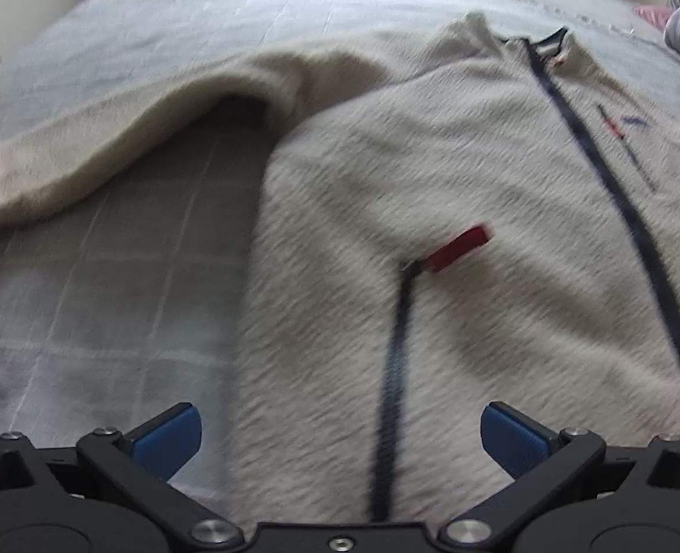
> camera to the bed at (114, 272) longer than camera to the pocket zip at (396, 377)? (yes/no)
Yes.
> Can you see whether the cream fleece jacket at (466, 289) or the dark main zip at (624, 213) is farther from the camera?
The dark main zip, it's more distant.
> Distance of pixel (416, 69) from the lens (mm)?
Close to 398 mm.
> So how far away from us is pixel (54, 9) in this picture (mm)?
Somewhere near 1215 mm.
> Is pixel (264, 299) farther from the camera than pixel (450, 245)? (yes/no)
No.
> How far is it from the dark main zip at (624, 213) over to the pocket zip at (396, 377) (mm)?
It comes to 238 mm.
